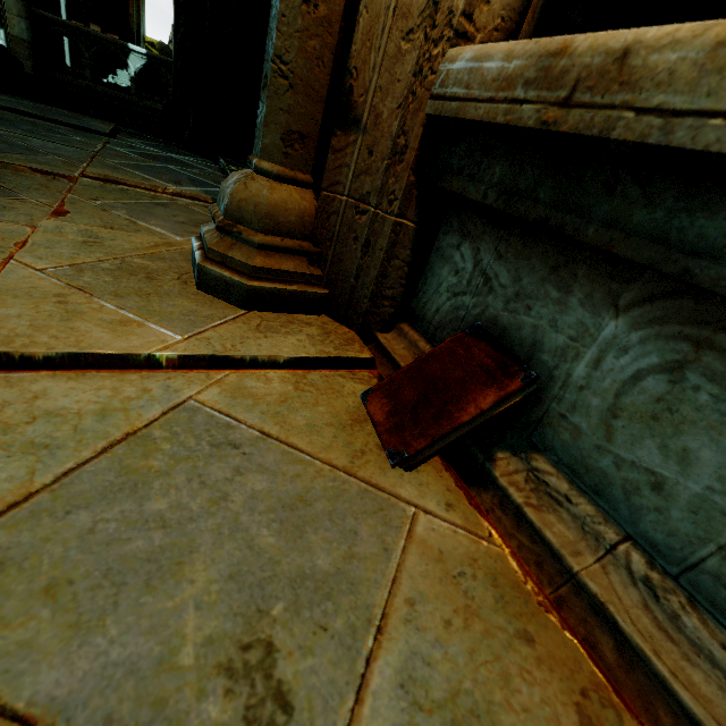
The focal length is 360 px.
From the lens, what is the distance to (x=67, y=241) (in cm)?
122

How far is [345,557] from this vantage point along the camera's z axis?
0.61 metres

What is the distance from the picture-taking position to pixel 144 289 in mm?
1093

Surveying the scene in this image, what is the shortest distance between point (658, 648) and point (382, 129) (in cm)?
127

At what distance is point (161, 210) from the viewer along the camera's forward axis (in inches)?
75.8

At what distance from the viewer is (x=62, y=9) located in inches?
496

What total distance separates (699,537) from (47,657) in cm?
91

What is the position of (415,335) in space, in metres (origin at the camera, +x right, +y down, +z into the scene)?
(0.17, -0.09, 1.18)

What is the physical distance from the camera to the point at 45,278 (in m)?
0.99

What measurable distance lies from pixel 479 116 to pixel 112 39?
14.1 metres

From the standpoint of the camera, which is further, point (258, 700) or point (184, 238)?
point (184, 238)

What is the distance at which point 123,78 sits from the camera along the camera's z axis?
13508mm

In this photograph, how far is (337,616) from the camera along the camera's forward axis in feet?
1.74

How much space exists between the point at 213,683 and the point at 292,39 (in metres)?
1.36

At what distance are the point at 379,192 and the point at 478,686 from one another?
1.13m

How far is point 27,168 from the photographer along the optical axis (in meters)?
1.88

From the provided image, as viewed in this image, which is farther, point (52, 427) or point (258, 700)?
point (52, 427)

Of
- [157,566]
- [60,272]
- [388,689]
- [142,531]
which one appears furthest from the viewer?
[60,272]

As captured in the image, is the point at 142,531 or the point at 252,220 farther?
the point at 252,220

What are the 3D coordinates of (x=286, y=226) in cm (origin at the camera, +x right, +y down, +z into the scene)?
(-24, -43, 114)

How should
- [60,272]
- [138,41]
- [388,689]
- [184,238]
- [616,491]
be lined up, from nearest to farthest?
[388,689], [616,491], [60,272], [184,238], [138,41]

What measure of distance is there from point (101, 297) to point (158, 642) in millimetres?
882

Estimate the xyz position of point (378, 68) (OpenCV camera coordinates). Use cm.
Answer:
(4, -77, 95)
